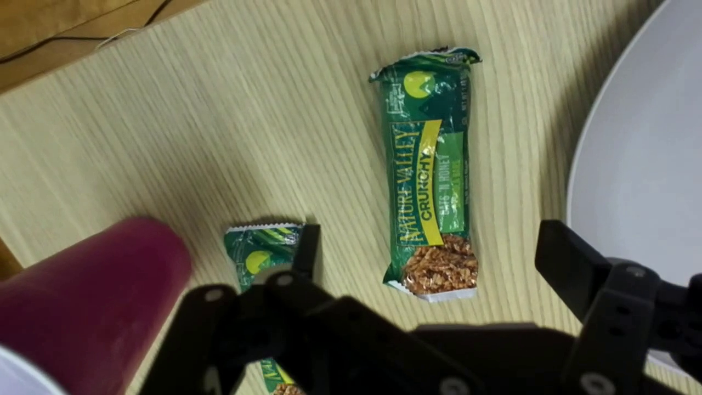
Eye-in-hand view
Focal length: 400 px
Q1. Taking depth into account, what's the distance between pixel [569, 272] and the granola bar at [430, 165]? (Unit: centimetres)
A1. approximately 8.1 cm

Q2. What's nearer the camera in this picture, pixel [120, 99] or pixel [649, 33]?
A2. pixel [649, 33]

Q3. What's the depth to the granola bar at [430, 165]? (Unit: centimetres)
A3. approximately 19.6 cm

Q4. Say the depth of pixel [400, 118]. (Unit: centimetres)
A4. approximately 19.0 cm

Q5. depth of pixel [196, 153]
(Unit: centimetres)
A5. approximately 22.7 cm

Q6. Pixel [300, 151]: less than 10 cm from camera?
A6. no

